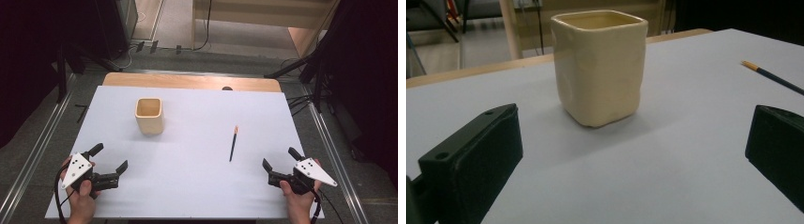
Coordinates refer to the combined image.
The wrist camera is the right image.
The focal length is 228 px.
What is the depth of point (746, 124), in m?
0.27
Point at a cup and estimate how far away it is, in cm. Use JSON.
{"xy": [600, 63], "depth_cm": 21.2}
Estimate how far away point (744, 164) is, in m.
0.21
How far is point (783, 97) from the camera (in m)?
0.32
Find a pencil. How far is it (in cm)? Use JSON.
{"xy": [781, 80], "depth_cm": 35.9}
